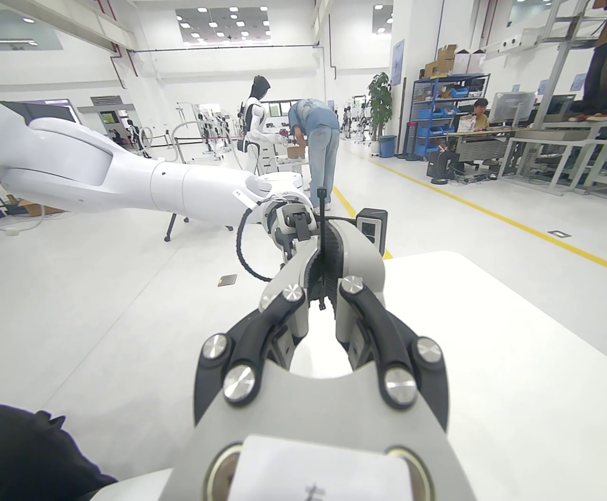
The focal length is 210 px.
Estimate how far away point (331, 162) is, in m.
2.109
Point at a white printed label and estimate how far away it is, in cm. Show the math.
Position in the image: (275, 468)
Edge pixels: (237, 468), (407, 468)
Apparent size = 407 - 237 = 170 px
Actual size ≈ 3.6 cm
Distance = focal length × actual size / apparent size = 210 × 3.6 / 170 = 4.4 cm
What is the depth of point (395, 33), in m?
4.238
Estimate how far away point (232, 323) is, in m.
1.285
